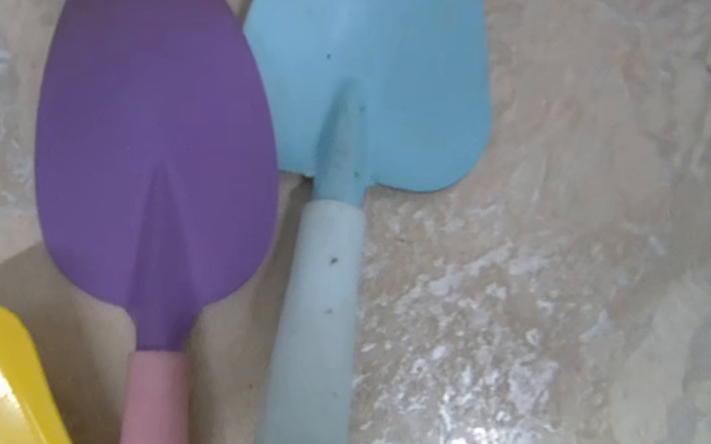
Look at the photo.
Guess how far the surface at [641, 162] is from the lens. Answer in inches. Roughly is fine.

7 in

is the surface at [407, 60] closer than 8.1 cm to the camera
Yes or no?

No

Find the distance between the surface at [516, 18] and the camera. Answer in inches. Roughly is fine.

7 in

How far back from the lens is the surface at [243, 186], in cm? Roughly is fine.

15 cm

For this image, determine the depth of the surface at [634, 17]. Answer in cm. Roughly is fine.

17 cm

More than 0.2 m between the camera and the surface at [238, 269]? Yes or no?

No

